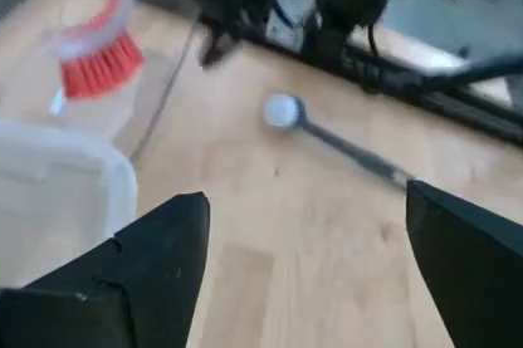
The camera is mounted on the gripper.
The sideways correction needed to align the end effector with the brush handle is 0.109 metres to the right.
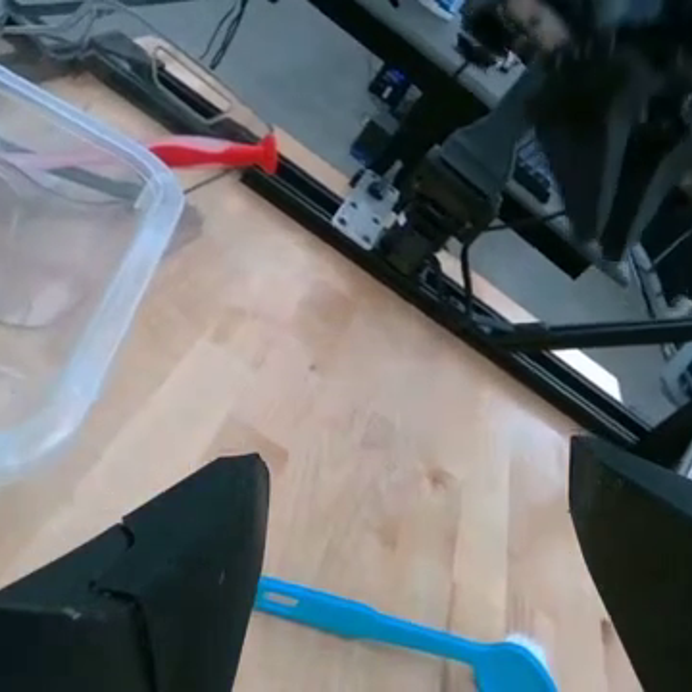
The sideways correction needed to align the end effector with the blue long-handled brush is 0.078 metres to the right.
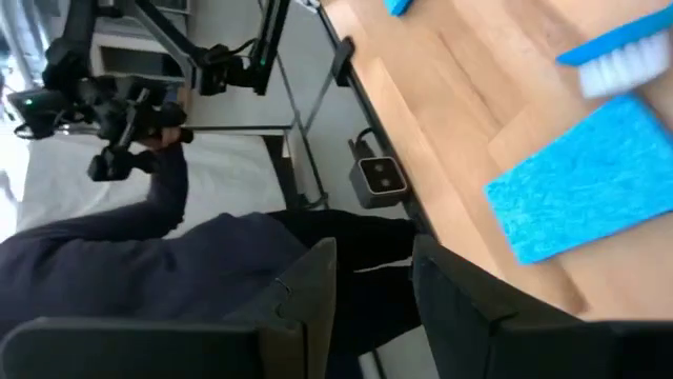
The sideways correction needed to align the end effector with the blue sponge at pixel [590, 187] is 0.131 metres to the right.
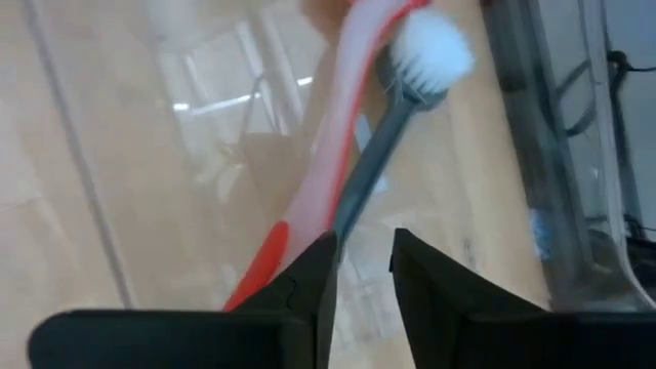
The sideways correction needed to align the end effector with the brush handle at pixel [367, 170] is 0.008 metres to the right.
